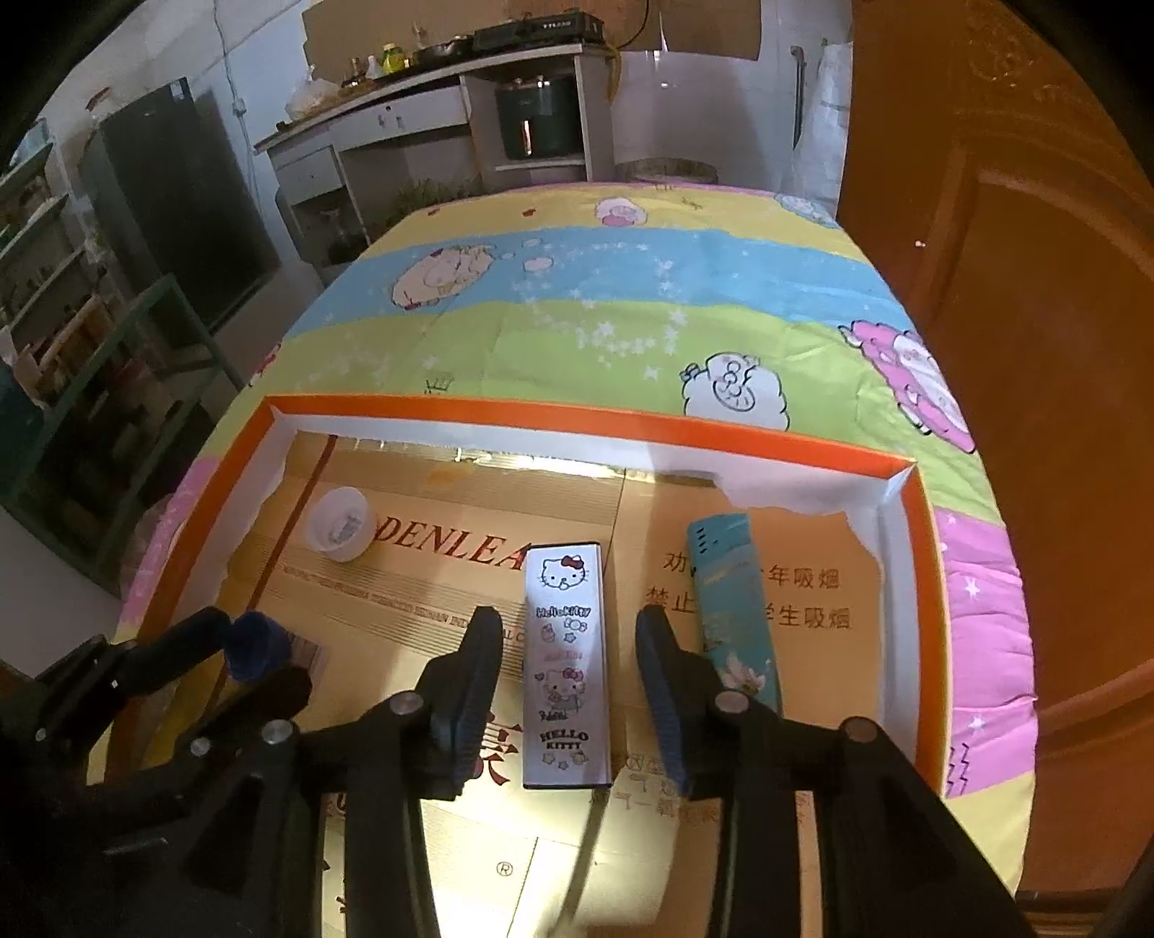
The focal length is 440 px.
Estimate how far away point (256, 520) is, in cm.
18.5
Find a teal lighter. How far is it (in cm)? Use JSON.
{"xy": [733, 614], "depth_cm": 12.6}
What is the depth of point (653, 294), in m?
0.25
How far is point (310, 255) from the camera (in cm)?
139.8
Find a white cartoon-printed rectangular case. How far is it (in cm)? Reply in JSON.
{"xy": [567, 661], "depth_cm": 12.5}
